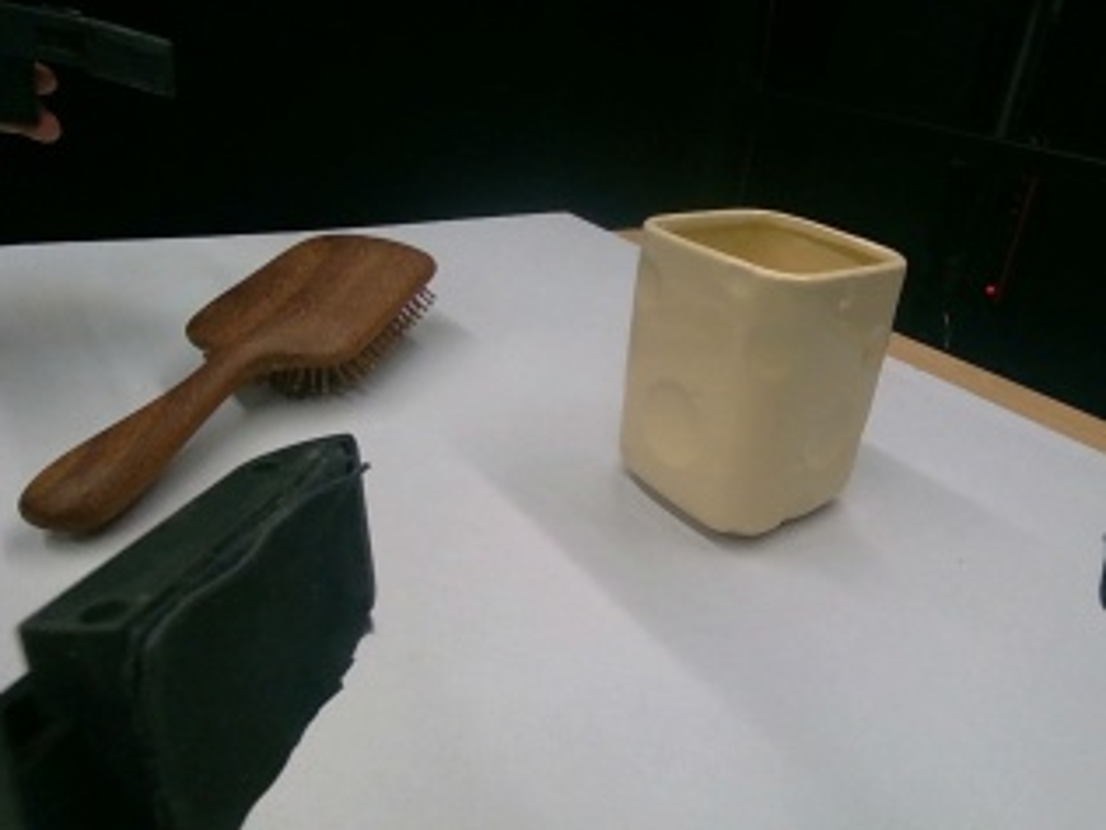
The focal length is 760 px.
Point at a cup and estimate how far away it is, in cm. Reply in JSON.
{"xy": [754, 365], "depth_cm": 25.9}
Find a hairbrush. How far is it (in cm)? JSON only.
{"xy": [246, 365], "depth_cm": 32.2}
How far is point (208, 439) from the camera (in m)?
0.32
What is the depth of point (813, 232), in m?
0.32
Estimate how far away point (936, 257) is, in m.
1.90
